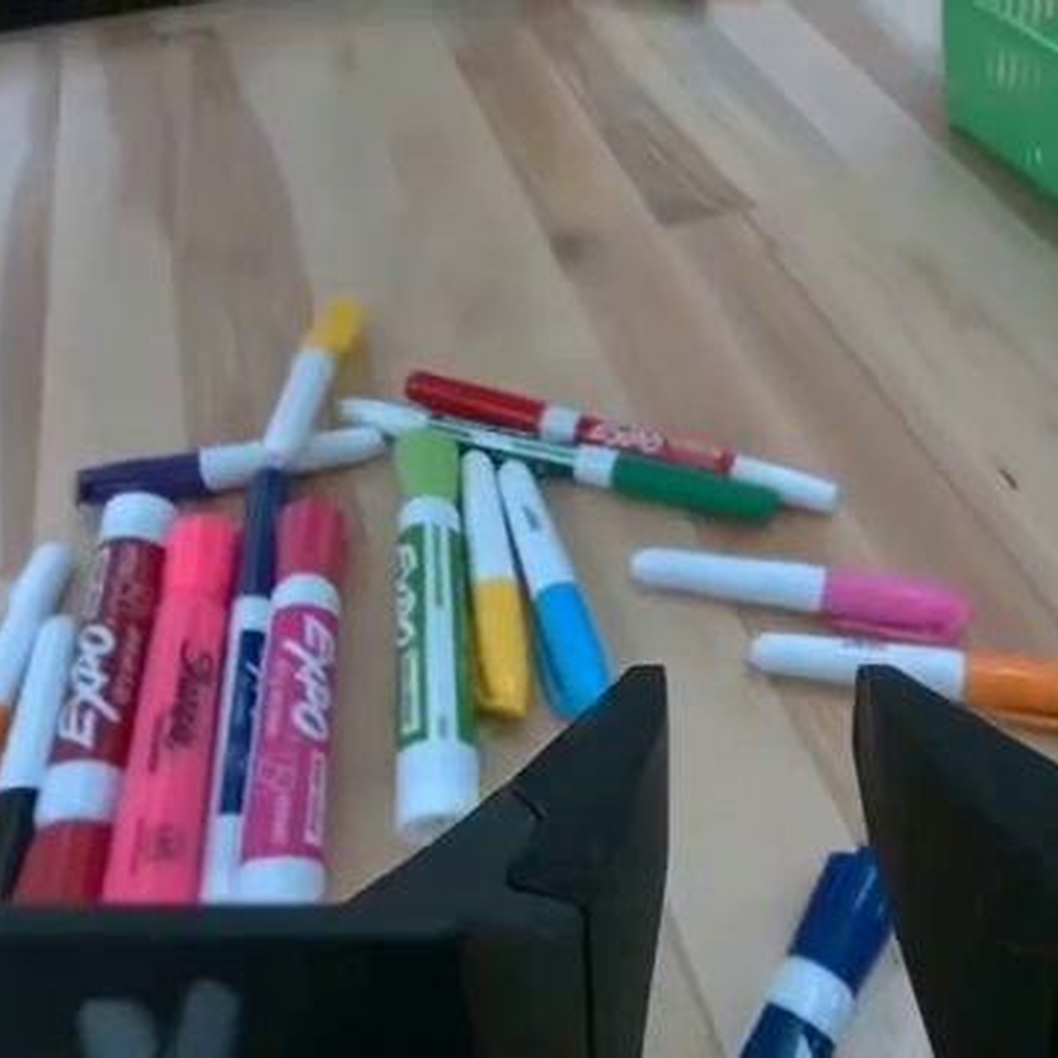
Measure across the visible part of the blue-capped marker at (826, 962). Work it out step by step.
Physical size ≈ 1.5 cm
Opposite edges: (791, 946), (863, 979)
Apparent size = sqrt((863 - 791)^2 + (979 - 946)^2) = 79 px
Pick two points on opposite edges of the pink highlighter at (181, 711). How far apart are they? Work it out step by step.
Physical size ≈ 1.7 cm
Opposite edges: (139, 704), (215, 717)
Apparent size = sqrt((215 - 139)^2 + (717 - 704)^2) = 77 px
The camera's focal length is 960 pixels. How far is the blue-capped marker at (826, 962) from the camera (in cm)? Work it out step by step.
Distance from the camera = focal length * physical size / apparent size = 960 * 1.5 / 79 = 18.2 cm
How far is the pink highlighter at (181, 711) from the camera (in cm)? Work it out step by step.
Distance from the camera = focal length * physical size / apparent size = 960 * 1.7 / 77 = 21.2 cm
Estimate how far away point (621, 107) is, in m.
0.424
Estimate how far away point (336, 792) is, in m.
0.221
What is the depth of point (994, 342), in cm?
32.1
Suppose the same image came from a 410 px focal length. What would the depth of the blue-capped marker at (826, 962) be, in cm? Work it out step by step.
Distance from the camera = focal length * physical size / apparent size = 410 * 1.5 / 79 = 7.8 cm
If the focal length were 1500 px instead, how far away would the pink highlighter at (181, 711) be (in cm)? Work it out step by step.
Distance from the camera = focal length * physical size / apparent size = 1500 * 1.7 / 77 = 33.1 cm
